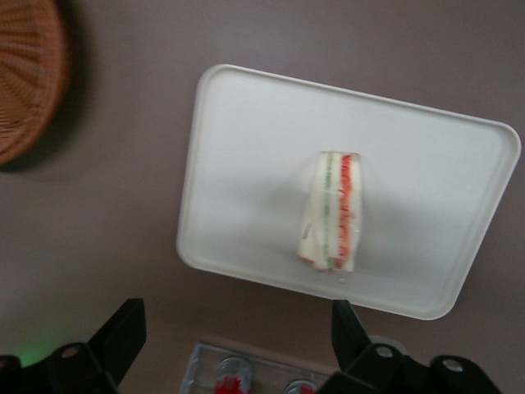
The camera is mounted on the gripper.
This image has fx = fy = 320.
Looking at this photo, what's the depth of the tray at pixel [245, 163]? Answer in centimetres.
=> around 40.1 centimetres
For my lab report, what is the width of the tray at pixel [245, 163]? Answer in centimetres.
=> around 26.9 centimetres
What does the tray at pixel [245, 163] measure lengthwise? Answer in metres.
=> around 0.387 metres
